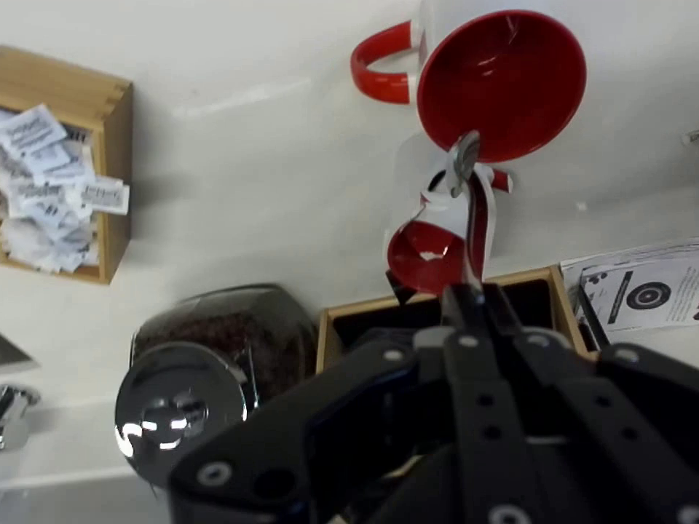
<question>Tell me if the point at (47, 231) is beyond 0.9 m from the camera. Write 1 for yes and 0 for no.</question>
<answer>0</answer>
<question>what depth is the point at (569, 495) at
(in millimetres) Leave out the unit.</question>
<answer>82</answer>
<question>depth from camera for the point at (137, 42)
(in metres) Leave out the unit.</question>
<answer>0.383</answer>
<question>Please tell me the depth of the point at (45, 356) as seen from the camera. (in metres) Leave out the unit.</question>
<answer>0.677</answer>
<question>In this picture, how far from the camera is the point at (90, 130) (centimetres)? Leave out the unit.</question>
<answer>36.5</answer>
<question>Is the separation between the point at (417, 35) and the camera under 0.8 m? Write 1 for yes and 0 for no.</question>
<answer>1</answer>
